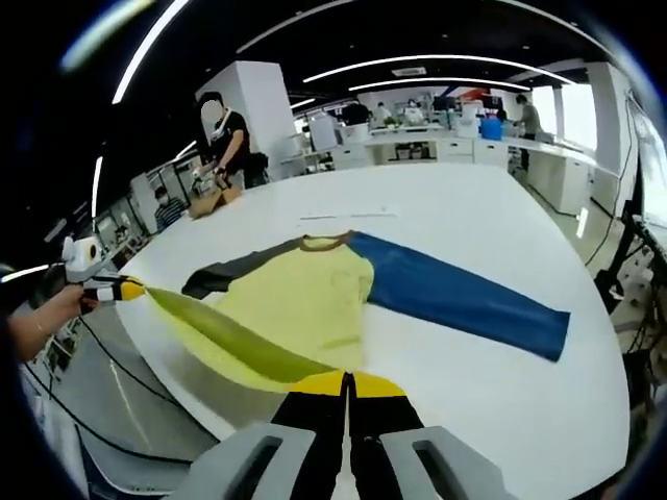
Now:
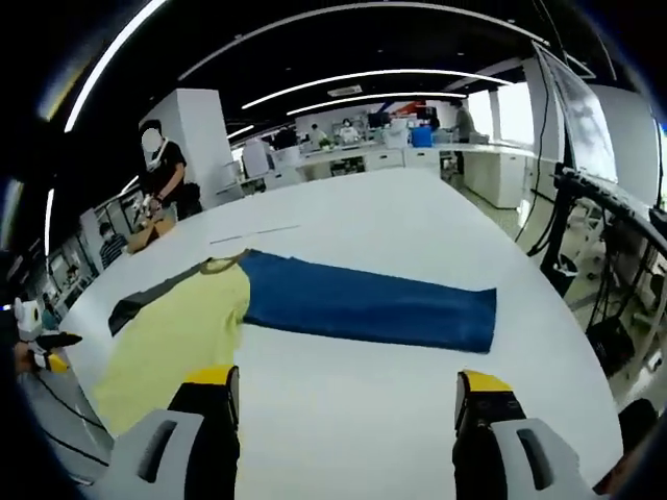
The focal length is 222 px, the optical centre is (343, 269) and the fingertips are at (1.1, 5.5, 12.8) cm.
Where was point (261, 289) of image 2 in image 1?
[382, 272]
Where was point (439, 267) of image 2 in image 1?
[518, 274]
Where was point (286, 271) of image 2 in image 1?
[403, 259]
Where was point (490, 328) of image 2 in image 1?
[561, 343]
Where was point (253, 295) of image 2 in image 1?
[376, 277]
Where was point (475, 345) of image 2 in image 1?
[548, 354]
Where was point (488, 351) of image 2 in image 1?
[556, 361]
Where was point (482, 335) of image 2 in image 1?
[554, 347]
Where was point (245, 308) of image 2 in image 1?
[368, 290]
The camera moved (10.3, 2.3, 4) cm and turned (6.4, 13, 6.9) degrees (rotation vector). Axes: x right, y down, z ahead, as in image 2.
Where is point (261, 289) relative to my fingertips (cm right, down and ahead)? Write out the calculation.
Match in image 1: (382, 272)
Lens distortion: too large to triangulate
Depth ≈ 32.0 cm
Right of the camera ≈ -12.5 cm
Down from the camera ≈ 3.0 cm
Offset = (right, down, depth) - fingertips = (-12.5, 3.0, 32.0) - (1.1, 5.5, 12.8) = (-13.6, -2.5, 19.2) cm
Would the fingertips close on that exact spot? no
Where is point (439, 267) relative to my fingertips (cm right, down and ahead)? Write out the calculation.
Match in image 1: (518, 274)
Lens distortion: too large to triangulate
Depth ≈ 29.2 cm
Right of the camera ≈ 13.5 cm
Down from the camera ≈ -0.3 cm
Offset = (right, down, depth) - fingertips = (13.5, -0.3, 29.2) - (1.1, 5.5, 12.8) = (12.4, -5.8, 16.4) cm
Would the fingertips close on that exact spot? no
